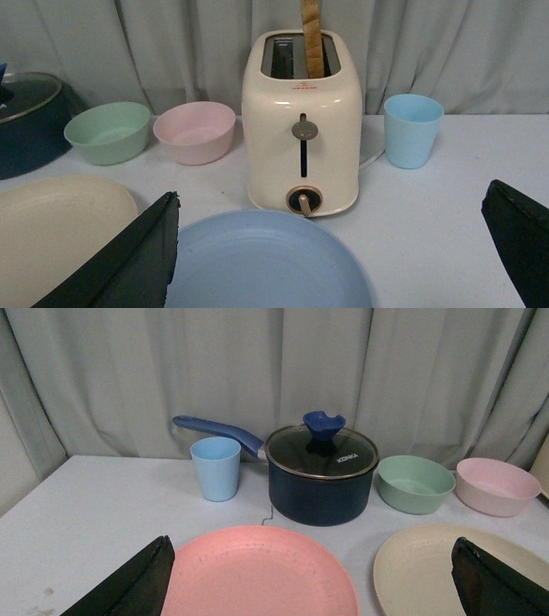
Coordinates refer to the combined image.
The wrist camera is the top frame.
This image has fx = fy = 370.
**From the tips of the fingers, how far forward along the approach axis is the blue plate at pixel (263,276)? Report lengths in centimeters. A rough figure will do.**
16 centimeters

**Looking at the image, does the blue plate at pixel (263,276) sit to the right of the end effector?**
Nope

